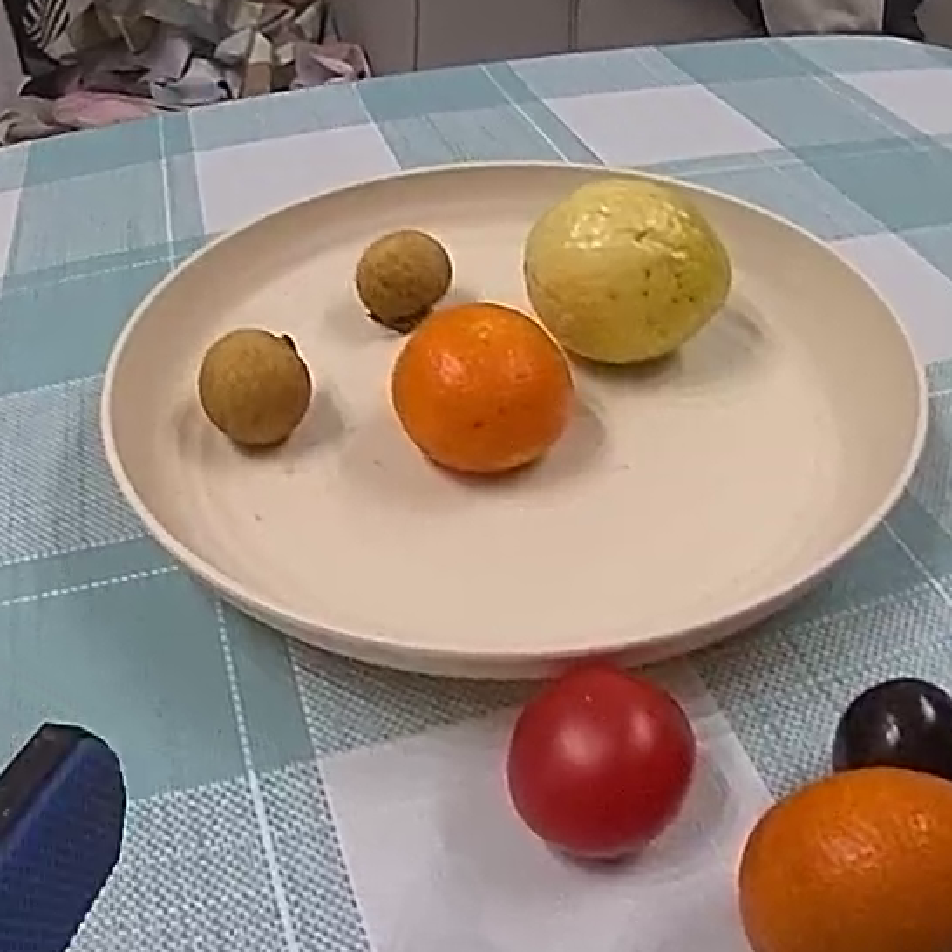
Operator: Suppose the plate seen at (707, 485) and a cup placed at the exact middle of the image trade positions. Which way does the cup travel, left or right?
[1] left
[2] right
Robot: 2
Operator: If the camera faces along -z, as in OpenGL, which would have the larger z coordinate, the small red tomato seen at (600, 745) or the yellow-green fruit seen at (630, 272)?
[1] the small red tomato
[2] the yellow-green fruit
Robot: 1
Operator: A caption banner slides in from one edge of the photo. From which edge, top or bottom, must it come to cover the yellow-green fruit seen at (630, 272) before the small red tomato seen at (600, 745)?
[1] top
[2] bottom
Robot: 1
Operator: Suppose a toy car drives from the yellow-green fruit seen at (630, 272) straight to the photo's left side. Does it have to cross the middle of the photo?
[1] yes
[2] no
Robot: 1
